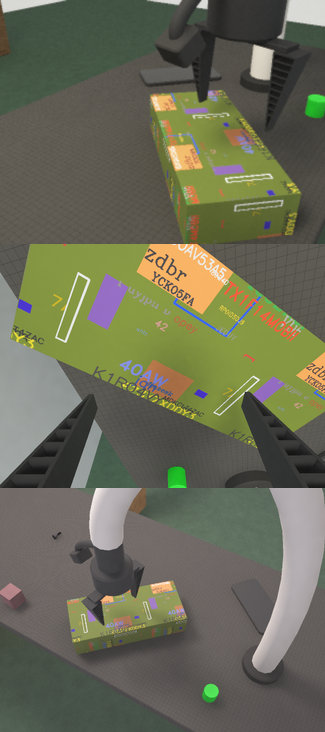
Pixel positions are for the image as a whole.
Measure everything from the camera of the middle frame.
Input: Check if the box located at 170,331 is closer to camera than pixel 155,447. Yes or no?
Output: Yes
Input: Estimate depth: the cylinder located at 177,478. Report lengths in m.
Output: Estimated at 0.314 meters.
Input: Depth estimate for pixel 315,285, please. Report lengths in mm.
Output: Close to 172 millimeters.
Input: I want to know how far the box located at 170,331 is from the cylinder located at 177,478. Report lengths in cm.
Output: ~27.2 centimeters
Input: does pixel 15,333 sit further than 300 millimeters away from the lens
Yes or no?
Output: No
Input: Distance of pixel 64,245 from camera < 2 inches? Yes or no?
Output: No
